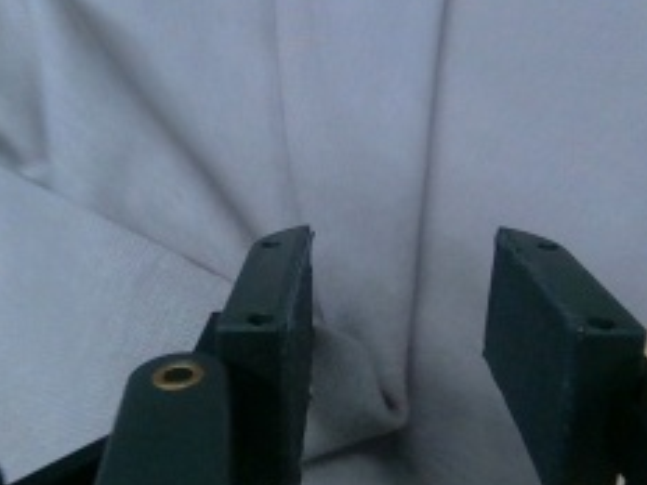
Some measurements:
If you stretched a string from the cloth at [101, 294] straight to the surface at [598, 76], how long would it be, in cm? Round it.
I get 14 centimeters.

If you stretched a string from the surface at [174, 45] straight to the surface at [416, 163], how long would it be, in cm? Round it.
I get 8 centimeters.

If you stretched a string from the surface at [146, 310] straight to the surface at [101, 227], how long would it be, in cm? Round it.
I get 3 centimeters.

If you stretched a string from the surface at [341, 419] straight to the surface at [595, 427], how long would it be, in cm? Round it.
I get 4 centimeters.

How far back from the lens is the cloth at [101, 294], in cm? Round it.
12 centimeters, roughly.

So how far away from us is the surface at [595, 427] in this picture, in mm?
It's 70 millimeters away.

